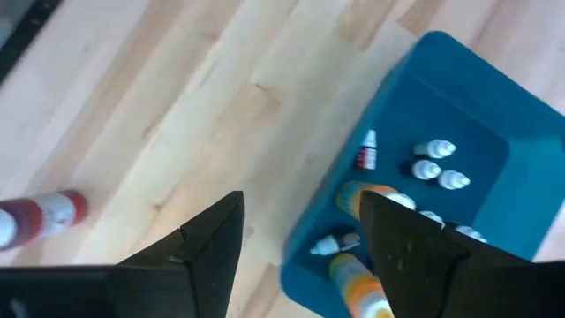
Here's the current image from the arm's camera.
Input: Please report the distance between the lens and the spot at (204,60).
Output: About 284 millimetres.
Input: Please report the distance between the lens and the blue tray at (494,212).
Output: About 299 millimetres.
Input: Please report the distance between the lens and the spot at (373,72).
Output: About 301 millimetres.
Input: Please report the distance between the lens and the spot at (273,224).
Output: About 289 millimetres.
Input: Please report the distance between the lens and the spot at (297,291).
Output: About 240 millimetres.
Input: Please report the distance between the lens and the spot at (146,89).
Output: About 278 millimetres.
